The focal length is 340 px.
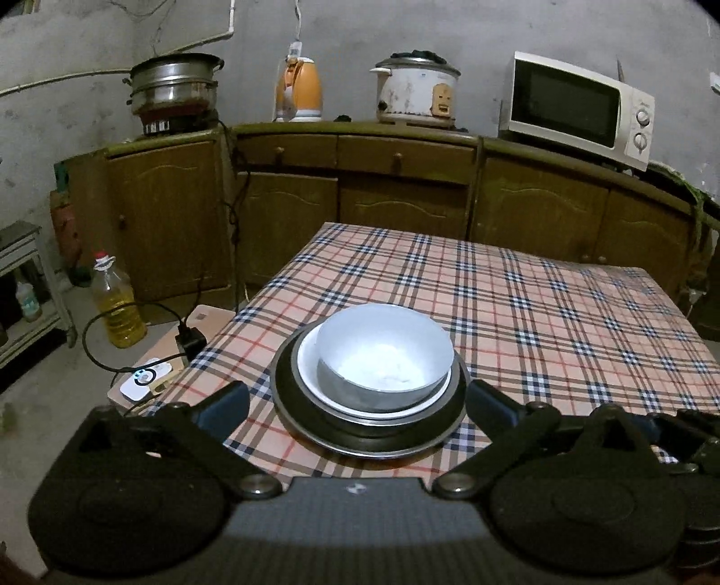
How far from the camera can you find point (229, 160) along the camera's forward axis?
38.93 inches

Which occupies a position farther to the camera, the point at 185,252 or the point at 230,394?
the point at 185,252

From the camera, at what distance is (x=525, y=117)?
73.1 cm

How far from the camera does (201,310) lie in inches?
26.97

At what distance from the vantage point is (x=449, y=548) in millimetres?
42

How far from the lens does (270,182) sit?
981 millimetres

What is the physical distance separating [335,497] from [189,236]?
3.835ft

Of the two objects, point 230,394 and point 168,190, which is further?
point 168,190

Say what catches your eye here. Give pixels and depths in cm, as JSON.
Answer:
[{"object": "rice cooker", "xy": [416, 90], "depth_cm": 84.2}, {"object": "charger", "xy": [193, 343], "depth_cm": 44.7}, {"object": "pale metal bowl", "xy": [385, 349], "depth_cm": 35.0}, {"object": "plaid table", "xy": [540, 324], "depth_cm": 48.2}, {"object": "steamer pot", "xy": [173, 83], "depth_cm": 77.8}, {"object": "orange kettle", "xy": [299, 90], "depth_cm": 89.6}]

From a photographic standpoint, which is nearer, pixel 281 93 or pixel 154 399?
pixel 154 399

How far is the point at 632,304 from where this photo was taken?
21.72 inches

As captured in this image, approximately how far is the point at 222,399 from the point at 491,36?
145.0 cm

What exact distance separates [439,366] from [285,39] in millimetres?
1545

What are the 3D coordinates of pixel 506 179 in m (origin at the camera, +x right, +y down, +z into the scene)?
(0.387, -0.335, 0.774)

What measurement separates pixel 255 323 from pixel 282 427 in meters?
0.167

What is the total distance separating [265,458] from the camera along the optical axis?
275 mm

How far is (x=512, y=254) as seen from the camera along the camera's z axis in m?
0.708

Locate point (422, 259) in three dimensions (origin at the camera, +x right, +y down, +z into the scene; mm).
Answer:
(126, -94, 650)
